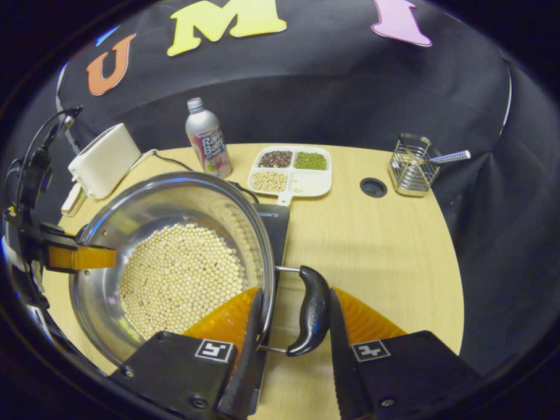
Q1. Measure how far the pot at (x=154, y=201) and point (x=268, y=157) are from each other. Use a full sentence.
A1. In the real scene, the pot at (x=154, y=201) and point (x=268, y=157) are separated by 27.7 cm, point to point.

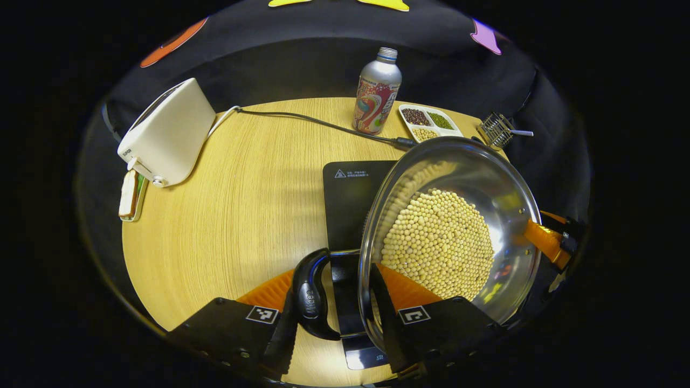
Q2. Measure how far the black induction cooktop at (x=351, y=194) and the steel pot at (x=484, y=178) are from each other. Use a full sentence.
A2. In the real scene, the black induction cooktop at (x=351, y=194) and the steel pot at (x=484, y=178) are separated by 18.3 cm, point to point.

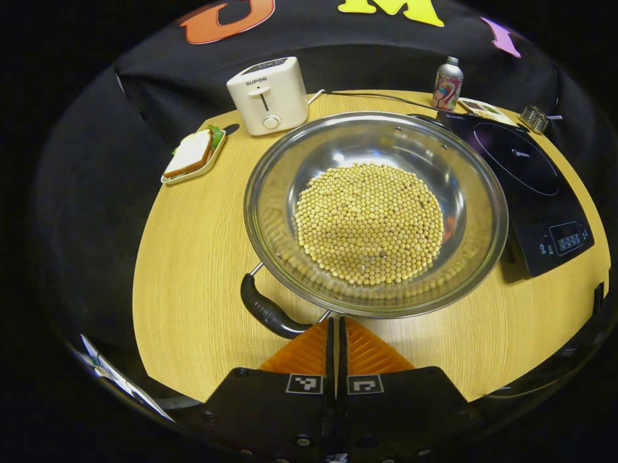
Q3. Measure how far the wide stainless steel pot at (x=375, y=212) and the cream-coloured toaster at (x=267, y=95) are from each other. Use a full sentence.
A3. In the real scene, the wide stainless steel pot at (x=375, y=212) and the cream-coloured toaster at (x=267, y=95) are separated by 28.9 cm, point to point.

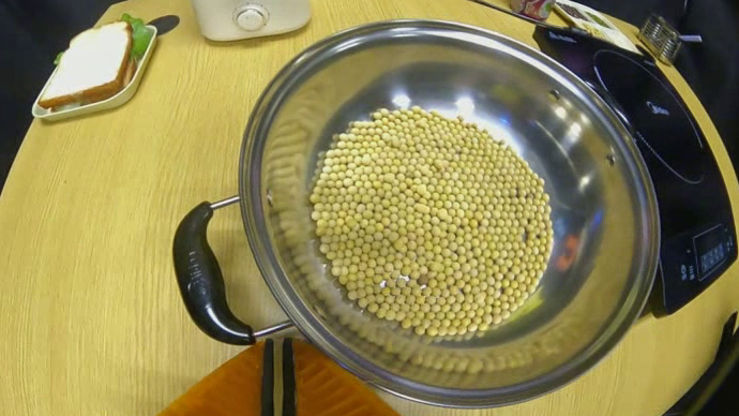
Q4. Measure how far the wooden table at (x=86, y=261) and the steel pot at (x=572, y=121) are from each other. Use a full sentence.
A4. In the real scene, the wooden table at (x=86, y=261) and the steel pot at (x=572, y=121) are separated by 39.4 cm, point to point.

